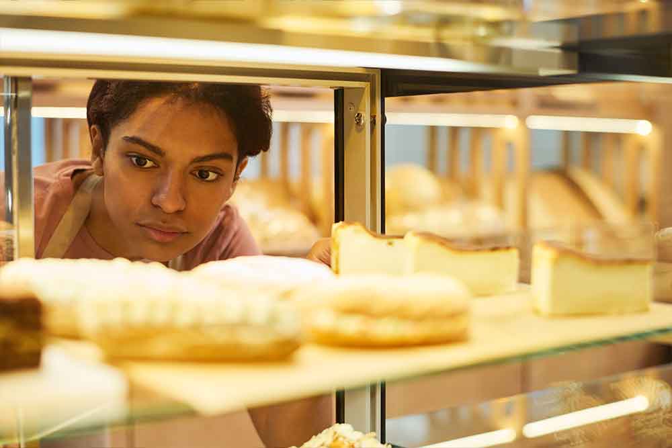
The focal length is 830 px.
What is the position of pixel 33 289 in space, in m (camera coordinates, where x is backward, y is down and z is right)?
(-0.73, 0.06, -0.27)

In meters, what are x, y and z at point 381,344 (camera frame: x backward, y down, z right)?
(-0.75, 0.11, 0.04)

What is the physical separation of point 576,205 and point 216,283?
235 centimetres

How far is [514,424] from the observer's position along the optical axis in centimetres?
125

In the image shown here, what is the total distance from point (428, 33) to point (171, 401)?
53 cm

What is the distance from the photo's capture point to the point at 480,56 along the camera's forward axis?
3.29 ft

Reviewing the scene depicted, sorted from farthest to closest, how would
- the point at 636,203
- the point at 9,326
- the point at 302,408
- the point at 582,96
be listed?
the point at 636,203
the point at 582,96
the point at 302,408
the point at 9,326

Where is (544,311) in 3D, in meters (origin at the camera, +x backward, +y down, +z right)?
(-0.92, 0.10, 0.23)

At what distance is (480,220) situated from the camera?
295 cm

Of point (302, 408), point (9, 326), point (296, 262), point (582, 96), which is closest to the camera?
point (9, 326)

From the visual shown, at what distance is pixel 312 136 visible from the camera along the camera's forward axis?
1.34 meters

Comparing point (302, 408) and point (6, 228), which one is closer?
point (6, 228)

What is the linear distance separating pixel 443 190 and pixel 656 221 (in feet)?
5.40

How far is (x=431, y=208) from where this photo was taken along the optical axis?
9.12ft

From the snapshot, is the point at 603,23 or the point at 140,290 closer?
the point at 140,290

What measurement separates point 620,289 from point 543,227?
7.03 feet

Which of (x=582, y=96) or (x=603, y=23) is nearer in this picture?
(x=603, y=23)

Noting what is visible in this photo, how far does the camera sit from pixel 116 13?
0.79 metres

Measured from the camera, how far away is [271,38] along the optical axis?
86 cm

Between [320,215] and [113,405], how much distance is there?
1.42m

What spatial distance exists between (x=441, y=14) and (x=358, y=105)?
13.1 inches

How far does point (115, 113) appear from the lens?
3.46 ft

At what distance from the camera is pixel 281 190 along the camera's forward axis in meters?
1.75
